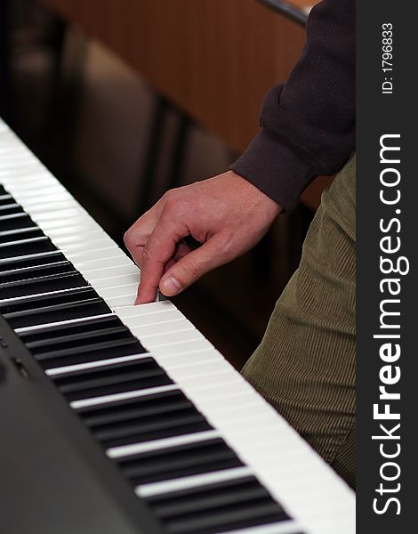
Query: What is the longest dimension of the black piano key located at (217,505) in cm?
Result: 8.5
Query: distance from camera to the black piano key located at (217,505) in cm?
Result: 116.5
